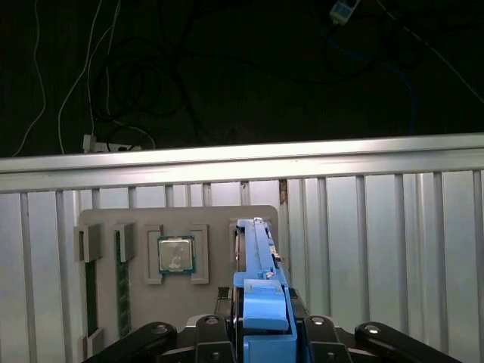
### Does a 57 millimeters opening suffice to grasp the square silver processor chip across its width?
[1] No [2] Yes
[2]

